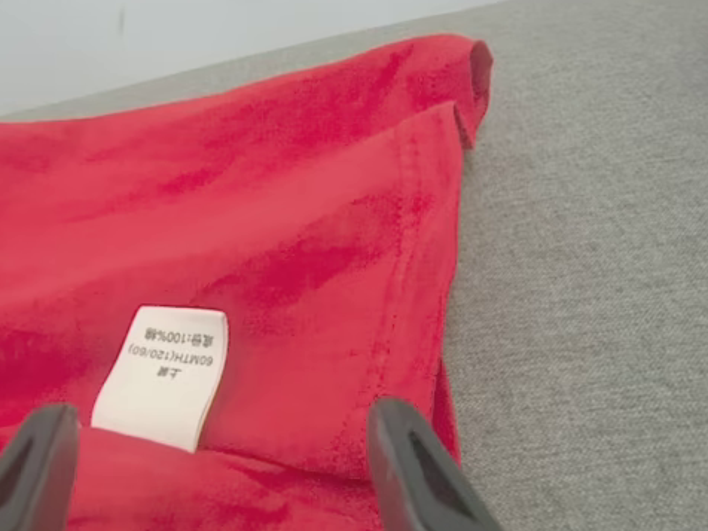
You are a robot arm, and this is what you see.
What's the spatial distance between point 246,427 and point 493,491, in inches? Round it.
Around 2 in.

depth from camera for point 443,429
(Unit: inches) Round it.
Around 6 in.

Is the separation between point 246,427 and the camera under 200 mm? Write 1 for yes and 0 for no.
1

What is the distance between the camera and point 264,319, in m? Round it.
Around 0.17 m.

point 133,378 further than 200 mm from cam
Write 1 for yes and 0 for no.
0

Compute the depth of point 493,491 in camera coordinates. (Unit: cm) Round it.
Around 16 cm.

